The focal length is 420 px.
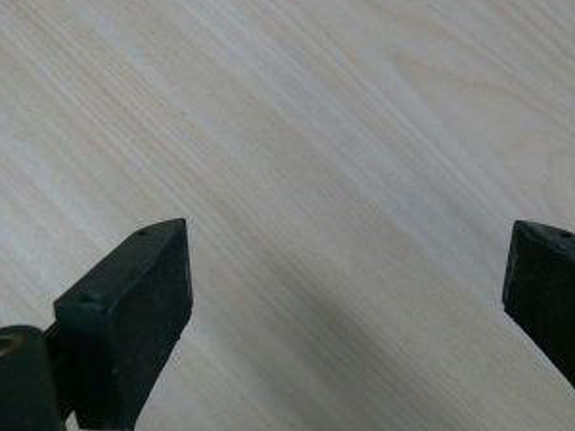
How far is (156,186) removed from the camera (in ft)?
0.502

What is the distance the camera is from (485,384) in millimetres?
143

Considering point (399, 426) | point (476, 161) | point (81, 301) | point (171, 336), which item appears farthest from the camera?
point (476, 161)

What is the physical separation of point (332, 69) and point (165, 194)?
0.265 ft

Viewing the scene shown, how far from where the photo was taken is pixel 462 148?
0.161 meters

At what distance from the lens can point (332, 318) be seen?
146 mm

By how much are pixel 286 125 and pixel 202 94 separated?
0.112 feet

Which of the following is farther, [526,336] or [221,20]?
[221,20]

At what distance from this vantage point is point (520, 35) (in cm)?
17.2

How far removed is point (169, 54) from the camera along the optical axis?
16.4cm

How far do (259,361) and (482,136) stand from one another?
121 millimetres

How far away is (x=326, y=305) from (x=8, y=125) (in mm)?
131

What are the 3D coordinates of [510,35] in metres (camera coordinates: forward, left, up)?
(0.172, -0.096, 0.077)

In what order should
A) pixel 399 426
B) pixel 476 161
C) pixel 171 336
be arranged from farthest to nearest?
pixel 476 161, pixel 399 426, pixel 171 336

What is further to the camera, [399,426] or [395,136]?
[395,136]

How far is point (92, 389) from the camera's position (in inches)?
2.71

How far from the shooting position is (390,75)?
0.544 ft

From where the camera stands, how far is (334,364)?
0.142m

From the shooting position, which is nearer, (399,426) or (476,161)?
(399,426)

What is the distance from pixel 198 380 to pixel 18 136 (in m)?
0.108

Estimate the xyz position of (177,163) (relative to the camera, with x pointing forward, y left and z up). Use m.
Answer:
(0.155, 0.040, 0.019)

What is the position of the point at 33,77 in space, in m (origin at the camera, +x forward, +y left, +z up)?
(0.160, 0.094, 0.051)
